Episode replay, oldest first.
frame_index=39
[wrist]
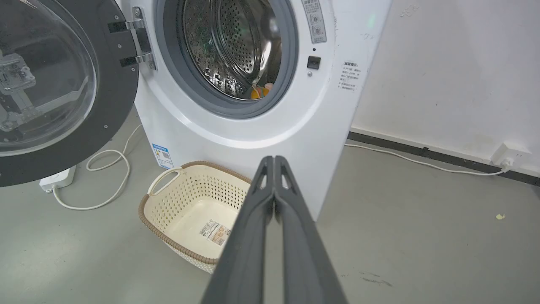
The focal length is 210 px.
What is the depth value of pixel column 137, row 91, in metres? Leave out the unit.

0.586

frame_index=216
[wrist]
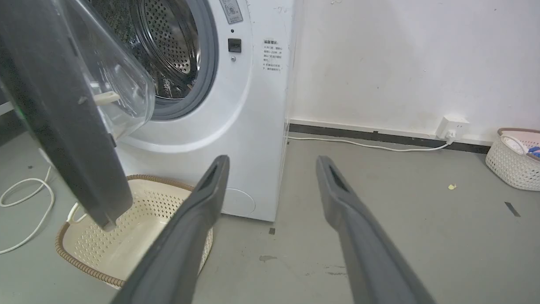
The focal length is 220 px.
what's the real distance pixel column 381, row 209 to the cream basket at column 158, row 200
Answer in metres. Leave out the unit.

0.683

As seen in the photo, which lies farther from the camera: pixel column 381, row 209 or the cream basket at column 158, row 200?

pixel column 381, row 209

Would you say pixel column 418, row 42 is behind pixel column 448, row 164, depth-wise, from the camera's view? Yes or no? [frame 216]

No

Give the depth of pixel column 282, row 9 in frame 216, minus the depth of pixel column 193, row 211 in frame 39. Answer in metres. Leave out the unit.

-0.369

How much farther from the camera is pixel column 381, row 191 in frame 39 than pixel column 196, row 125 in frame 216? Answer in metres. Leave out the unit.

0.303

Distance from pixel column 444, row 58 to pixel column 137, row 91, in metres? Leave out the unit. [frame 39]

1.018

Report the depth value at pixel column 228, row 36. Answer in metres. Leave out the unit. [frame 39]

0.801

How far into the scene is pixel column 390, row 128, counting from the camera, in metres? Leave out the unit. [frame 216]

0.957

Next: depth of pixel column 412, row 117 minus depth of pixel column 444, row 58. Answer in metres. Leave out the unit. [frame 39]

0.148

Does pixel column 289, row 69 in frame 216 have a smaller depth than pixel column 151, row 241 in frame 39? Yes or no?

Yes

